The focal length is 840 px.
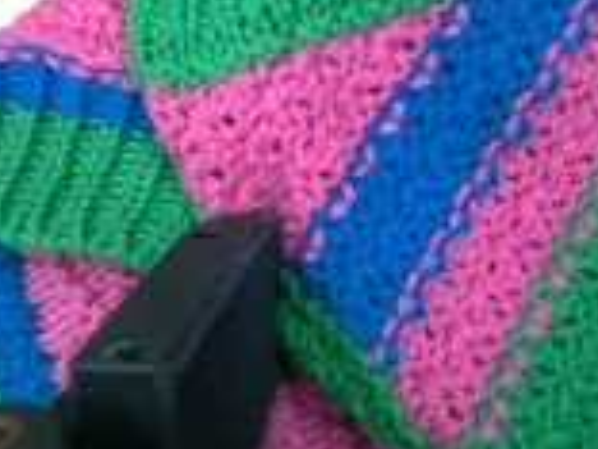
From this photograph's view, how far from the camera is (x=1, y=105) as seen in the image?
0.326 ft

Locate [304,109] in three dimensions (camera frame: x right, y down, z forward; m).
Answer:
(0.001, -0.012, 0.089)

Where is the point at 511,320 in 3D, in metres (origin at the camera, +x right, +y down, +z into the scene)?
(0.021, 0.010, 0.081)

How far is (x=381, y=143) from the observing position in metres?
0.09

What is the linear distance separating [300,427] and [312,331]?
12 mm

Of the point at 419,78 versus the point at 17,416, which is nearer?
the point at 17,416

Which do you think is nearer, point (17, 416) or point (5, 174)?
point (17, 416)

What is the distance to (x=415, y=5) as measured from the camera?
3.42 inches

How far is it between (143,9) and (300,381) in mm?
45

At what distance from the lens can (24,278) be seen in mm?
101

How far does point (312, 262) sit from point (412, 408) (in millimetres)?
18

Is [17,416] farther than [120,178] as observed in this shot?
No

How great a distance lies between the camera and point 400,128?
0.09 m

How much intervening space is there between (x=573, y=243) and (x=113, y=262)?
51mm

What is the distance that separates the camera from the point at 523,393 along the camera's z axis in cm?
8.0

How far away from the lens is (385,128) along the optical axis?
0.09 metres

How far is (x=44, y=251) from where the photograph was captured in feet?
0.33

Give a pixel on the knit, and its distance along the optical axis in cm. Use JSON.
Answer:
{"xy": [592, 151], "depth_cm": 8.0}
